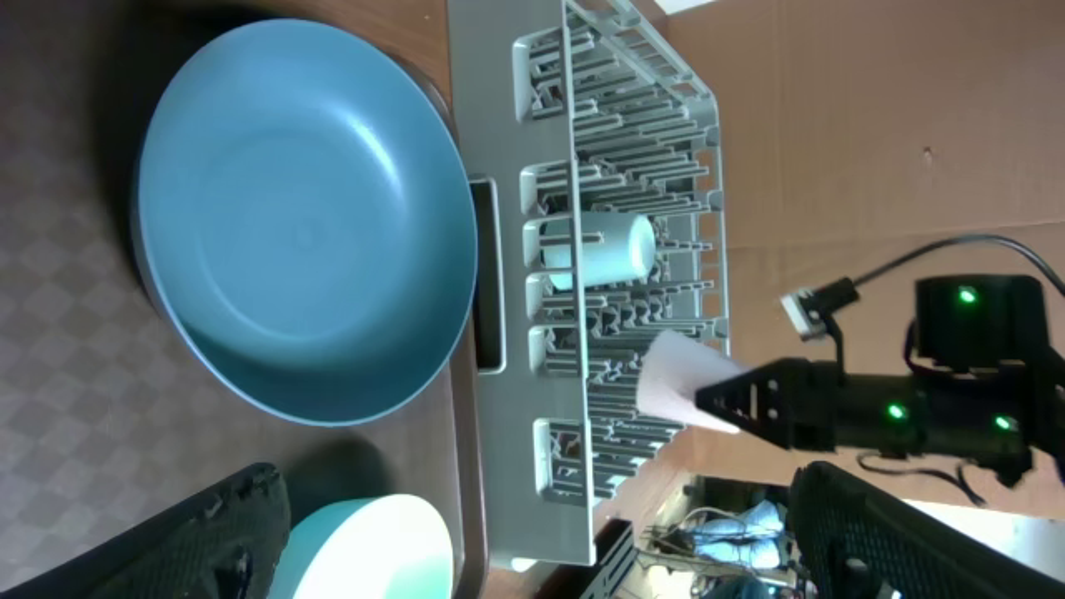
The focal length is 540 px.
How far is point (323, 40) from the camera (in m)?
0.271
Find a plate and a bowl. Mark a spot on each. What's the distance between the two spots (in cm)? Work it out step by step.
Plate: at (300, 233), depth ≈ 30.4 cm
Bowl: at (375, 549), depth ≈ 30.2 cm
Gap in the image plane ≈ 18.3 cm
Depth gap = 30.4 - 30.2 = 0.2 cm
Distance = √(gap in the image plane² + depth gap²) = √(18.3² + 0.2²) = 18.3 cm
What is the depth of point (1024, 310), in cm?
33.9
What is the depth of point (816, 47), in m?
0.825
